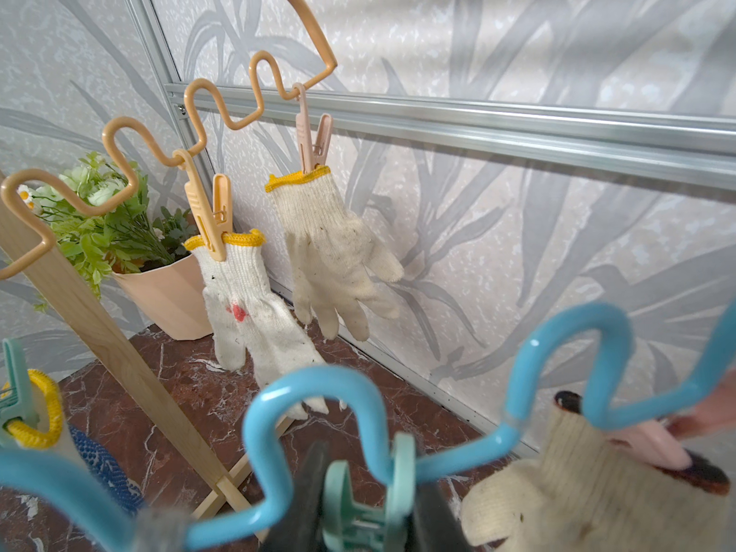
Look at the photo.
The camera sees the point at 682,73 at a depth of 20 centimeters.
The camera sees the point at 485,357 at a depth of 43 centimeters.
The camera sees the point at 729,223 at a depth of 22 centimeters.
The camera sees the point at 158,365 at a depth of 59 centimeters.
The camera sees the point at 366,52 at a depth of 33 centimeters.
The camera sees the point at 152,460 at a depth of 45 centimeters.
